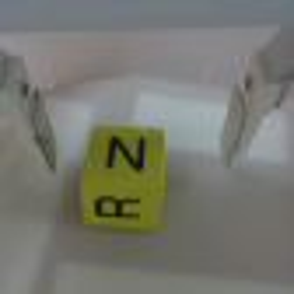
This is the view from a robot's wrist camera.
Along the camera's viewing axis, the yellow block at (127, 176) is 15.2 centimeters out.
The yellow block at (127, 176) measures 3.3 centimeters across.
